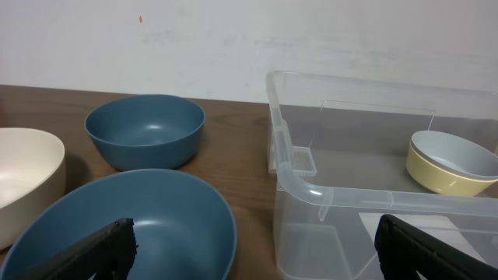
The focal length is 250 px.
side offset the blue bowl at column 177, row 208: 8.3 cm left
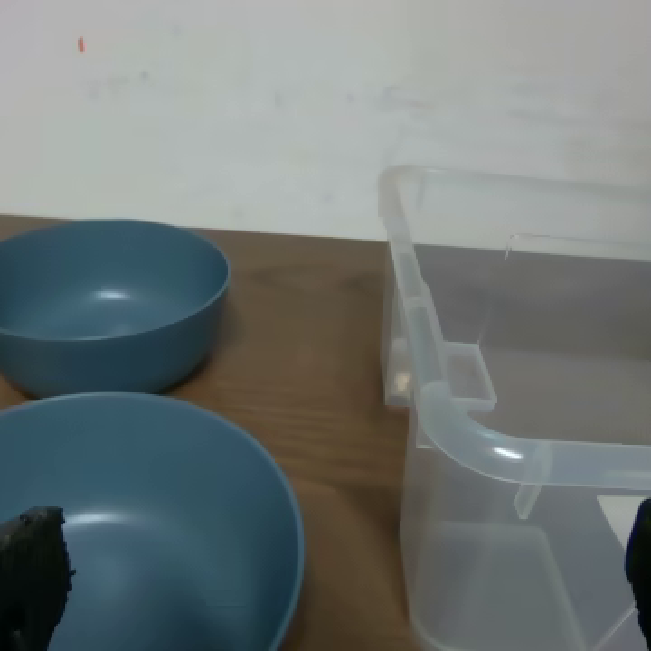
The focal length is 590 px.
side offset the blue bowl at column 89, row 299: 18.6 cm left
